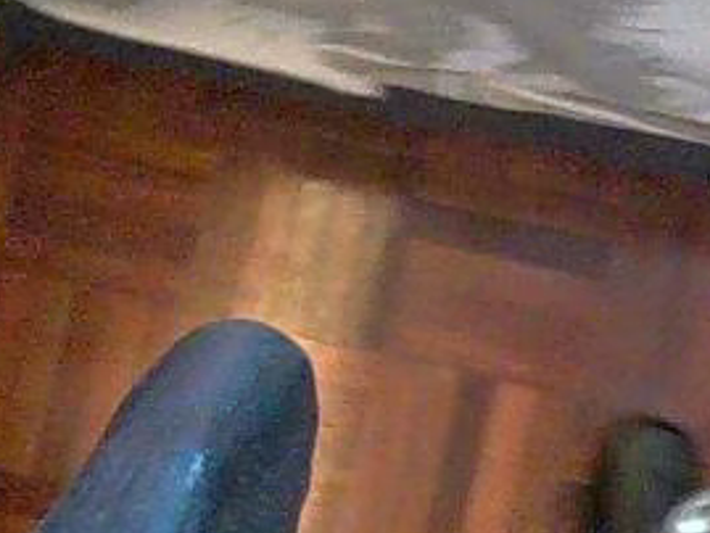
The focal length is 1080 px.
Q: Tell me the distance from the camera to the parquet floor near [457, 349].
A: 665 mm
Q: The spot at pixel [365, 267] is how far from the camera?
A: 678 mm
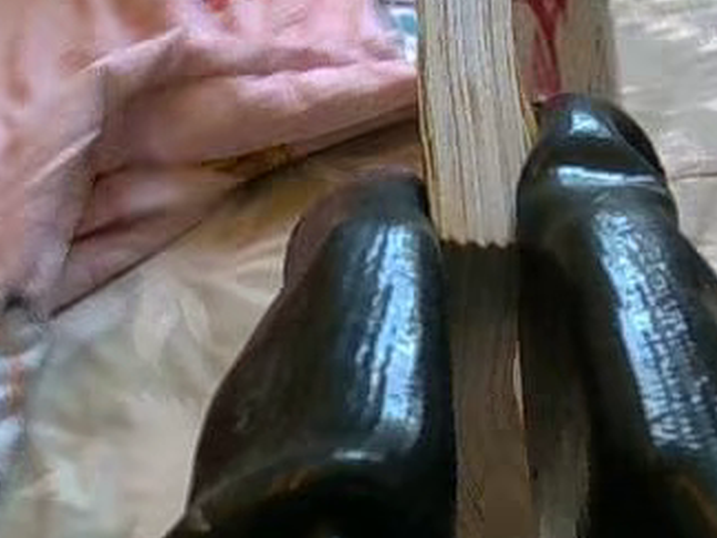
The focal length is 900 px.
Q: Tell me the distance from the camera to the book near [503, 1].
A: 95 mm
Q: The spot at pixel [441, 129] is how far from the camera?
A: 87 mm
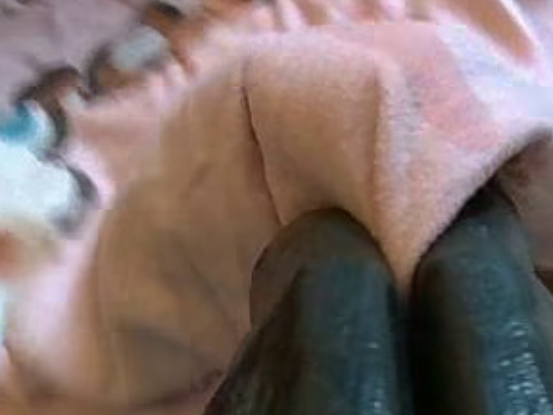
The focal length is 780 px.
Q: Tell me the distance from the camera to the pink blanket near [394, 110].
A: 79 mm
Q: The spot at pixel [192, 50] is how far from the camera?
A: 442 mm
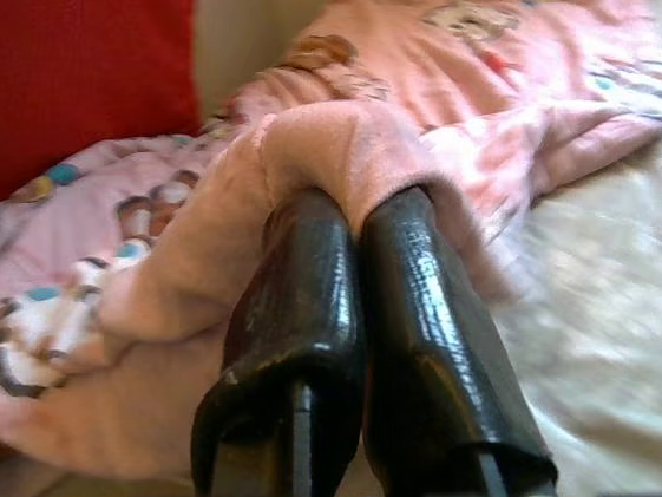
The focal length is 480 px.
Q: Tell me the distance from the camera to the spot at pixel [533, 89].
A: 702 mm
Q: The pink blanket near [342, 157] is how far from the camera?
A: 84 mm
